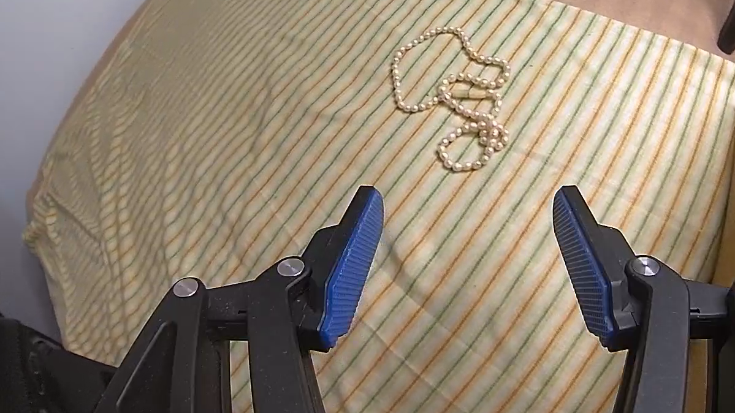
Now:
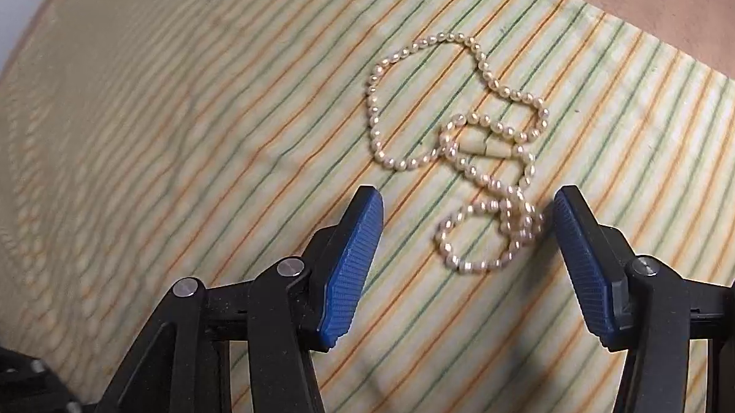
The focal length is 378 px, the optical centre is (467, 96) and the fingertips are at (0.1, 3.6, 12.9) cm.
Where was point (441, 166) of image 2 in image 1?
[440, 107]
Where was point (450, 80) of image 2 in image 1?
[445, 56]
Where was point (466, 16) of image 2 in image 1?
[455, 15]
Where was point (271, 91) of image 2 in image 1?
[327, 76]
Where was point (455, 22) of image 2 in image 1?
[448, 20]
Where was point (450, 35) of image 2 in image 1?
[444, 28]
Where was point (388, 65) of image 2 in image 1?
[405, 50]
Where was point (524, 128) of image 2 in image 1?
[494, 79]
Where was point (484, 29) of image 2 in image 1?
[467, 22]
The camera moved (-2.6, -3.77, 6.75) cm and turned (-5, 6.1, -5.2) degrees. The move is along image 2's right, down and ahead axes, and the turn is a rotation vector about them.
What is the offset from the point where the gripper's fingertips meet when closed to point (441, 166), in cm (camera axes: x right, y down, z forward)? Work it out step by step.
In image 1: (440, 107)
Lens distortion: small
With the camera's turn undone = (440, 107) rotated by (5, -6.1, 5.2) degrees = (400, 70)
Disparity in y = 70 − 166 = -96 px
Pixels from centre = 70 − 96 = -26 px
Depth = (focal length × move down − pixels from centre × move ahead) ÷ disparity = (378 × (-3.77) − (-26) × 6.75) ÷ (-96) = (-1425.06 − (-175.5)) ÷ (-96) = -1249.56 ÷ (-96) = 13.0 cm
Right of the camera = (x − centre x) × depth ÷ focal length = (441 − 467) × 13.0 ÷ 378 = -0.9 cm
Down from the camera = (y − centre y) × depth ÷ focal length = (166 − 96) × 13.0 ÷ 378 = 2.4 cm
Offset = (right, down, depth) − fingertips = (-0.9, 2.4, 13.0) − (0.1, 3.6, 12.9) = (-1.0, -1.2, 0.1) cm
Would the fingertips close on that exact spot? maybe
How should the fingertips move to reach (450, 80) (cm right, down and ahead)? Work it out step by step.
In image 1: (445, 56)
Lens distortion: small
With the camera's turn undone = (445, 56) rotated by (5, -6.1, 5.2) degrees = (409, 18)
Disparity in y = 18 − 80 = -62 px
Pixels from centre = 18 − 96 = -78 px
Depth = (focal length × move down − pixels from centre × move ahead) ÷ disparity = (378 × (-3.77) − (-78) × 6.75) ÷ (-62) = (-1425.06 − (-526.5)) ÷ (-62) = -898.56 ÷ (-62) = 14.5 cm
Right of the camera = (x − centre x) × depth ÷ focal length = (450 − 467) × 14.5 ÷ 378 = -0.7 cm
Down from the camera = (y − centre y) × depth ÷ focal length = (80 − 96) × 14.5 ÷ 378 = -0.6 cm
Offset = (right, down, depth) − fingertips = (-0.7, -0.6, 14.5) − (0.1, 3.6, 12.9) = (-0.8, -4.2, 1.6) cm
Would the fingertips close on that exact spot? no
